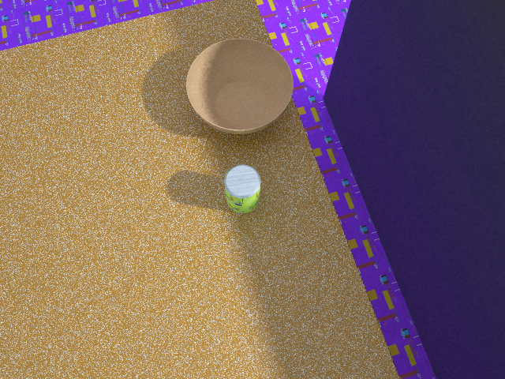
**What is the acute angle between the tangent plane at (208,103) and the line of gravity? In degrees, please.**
48 deg

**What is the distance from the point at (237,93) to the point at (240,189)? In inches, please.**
12 in

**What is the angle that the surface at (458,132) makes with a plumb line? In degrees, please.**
0 deg

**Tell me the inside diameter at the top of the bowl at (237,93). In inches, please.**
9 in

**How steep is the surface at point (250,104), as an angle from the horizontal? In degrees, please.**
0 deg

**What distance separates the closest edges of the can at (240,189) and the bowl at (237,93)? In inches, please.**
3 in

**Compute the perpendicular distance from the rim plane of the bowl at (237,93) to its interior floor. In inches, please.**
3 in

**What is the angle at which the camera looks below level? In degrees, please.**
70 deg

